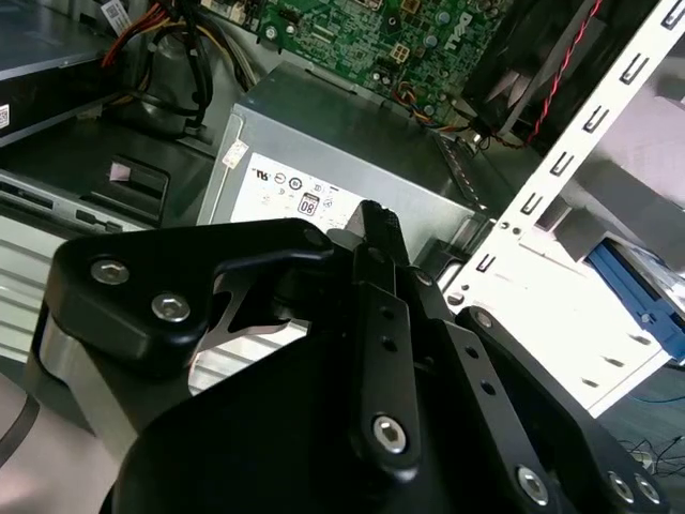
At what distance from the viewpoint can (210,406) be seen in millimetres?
65

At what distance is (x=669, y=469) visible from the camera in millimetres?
1902

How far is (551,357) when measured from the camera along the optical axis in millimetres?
488

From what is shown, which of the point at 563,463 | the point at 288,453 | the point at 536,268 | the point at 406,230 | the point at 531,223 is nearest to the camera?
the point at 288,453

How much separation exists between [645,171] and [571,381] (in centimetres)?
27.1

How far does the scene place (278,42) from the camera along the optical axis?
307 millimetres

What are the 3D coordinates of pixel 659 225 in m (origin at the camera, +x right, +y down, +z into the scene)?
(0.215, -0.020, 0.282)

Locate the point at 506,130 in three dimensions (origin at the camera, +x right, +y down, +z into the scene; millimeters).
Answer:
(76, -58, 195)

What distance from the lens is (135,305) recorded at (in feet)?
0.232

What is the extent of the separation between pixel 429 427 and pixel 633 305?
30.0 cm

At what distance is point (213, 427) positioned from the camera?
6.1 cm

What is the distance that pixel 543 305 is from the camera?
1.474 feet

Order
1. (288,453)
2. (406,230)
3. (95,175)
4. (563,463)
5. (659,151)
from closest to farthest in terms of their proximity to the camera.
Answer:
1. (288,453)
2. (563,463)
3. (406,230)
4. (95,175)
5. (659,151)

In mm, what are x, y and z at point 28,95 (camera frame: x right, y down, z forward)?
(-170, -86, 228)

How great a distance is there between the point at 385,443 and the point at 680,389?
2108mm

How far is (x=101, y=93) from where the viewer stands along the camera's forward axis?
0.303 m

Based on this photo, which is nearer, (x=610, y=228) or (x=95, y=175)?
(x=95, y=175)

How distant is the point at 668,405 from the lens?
1.683 metres

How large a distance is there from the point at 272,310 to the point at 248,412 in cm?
4.7

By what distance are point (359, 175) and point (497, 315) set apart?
312 mm

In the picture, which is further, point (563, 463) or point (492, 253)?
point (492, 253)
